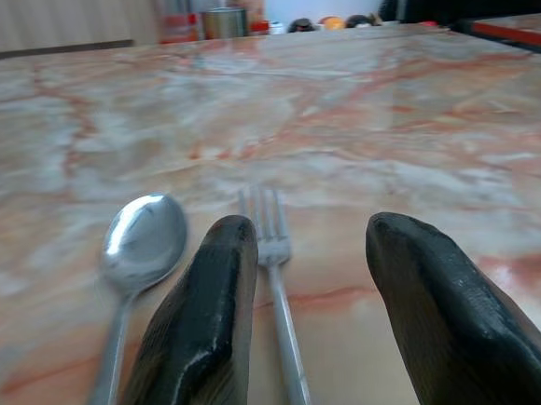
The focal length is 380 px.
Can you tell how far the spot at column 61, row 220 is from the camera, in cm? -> 23.0
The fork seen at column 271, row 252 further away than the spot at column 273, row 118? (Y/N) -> N.
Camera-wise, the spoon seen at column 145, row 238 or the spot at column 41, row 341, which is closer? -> spot at column 41, row 341
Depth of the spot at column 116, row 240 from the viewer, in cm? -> 18.1
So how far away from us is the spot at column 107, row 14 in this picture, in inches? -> 33.8
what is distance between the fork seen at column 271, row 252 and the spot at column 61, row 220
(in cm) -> 13.8
